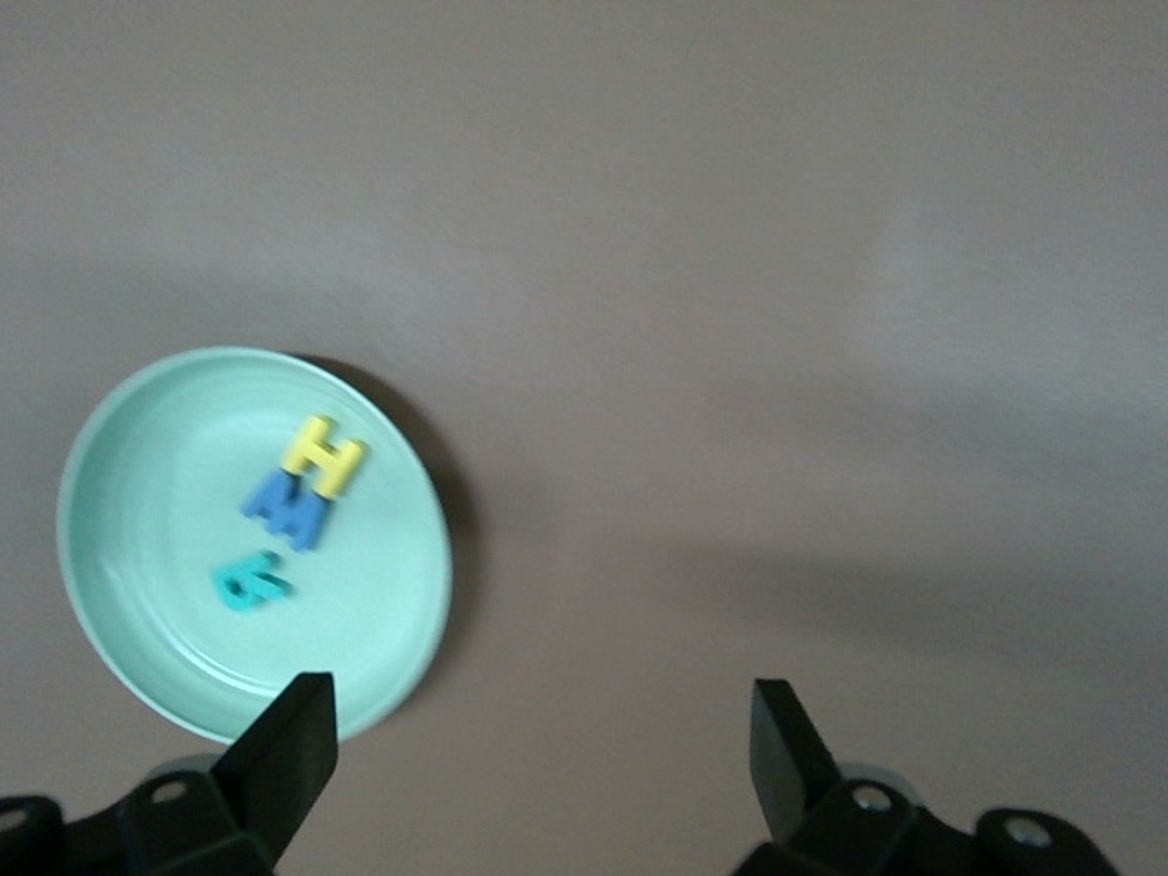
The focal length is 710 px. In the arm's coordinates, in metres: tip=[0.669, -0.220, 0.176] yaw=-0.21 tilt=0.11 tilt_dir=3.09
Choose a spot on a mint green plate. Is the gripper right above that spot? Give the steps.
Mint green plate: at (168, 457)
Where the gripper would land: (608, 535)
Offset right in the image ≈ -0.224 m
Offset up in the image ≈ 0.041 m
Image right, in the arm's axes = (cos(yaw), sin(yaw)) = (cos(-0.21), sin(-0.21)) = (0.978, -0.208)
Image up, in the arm's axes = (-sin(yaw), cos(yaw)) = (0.208, 0.978)
Move = offset right * image right + offset up * image up = -0.224 * (0.978, -0.208) + 0.041 * (0.208, 0.978) = (-0.211, 0.087) m
Target = tip + move = (0.669, -0.220) + (-0.211, 0.087) = (0.458, -0.133) m
Distance to move = sqrt((-0.211)^2 + 0.087^2) = 0.228 m
Lined up (within 0.02 m)? 0.228 >= 0.02, so no
